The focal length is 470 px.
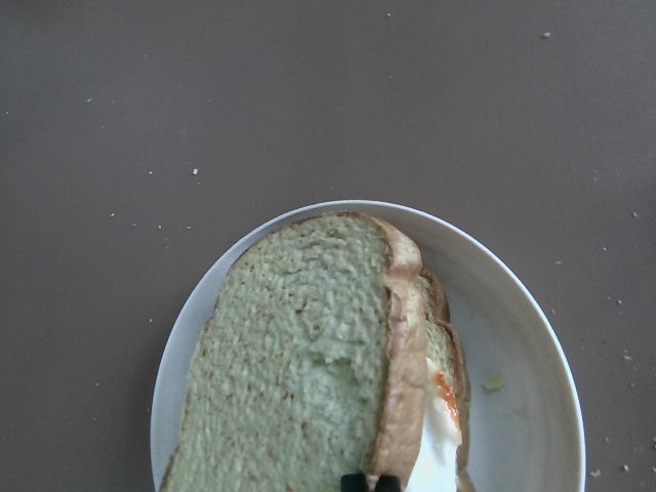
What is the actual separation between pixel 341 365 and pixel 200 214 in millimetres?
188

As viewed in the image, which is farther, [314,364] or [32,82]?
[32,82]

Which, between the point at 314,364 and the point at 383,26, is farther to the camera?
the point at 383,26

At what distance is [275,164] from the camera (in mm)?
291

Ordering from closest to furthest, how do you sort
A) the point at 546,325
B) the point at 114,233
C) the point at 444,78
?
the point at 546,325, the point at 444,78, the point at 114,233

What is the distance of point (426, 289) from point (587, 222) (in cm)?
7.7

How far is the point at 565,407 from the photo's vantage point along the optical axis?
0.589 feet

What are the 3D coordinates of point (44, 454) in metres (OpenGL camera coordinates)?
(-0.189, -0.140, -0.313)

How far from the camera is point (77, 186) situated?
365 millimetres

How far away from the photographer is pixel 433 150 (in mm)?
250

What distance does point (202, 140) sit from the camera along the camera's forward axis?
0.321 m

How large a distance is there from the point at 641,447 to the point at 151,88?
1.200 feet

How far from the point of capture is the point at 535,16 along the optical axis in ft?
0.801

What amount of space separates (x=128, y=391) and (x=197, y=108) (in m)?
0.193

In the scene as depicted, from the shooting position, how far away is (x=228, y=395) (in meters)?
0.172

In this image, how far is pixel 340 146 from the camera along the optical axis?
10.81 inches

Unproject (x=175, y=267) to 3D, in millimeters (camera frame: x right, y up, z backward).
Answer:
(-98, -14, -304)

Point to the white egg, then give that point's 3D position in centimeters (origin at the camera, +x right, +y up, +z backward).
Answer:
(433, 453), at (4.0, -8.1, -18.3)
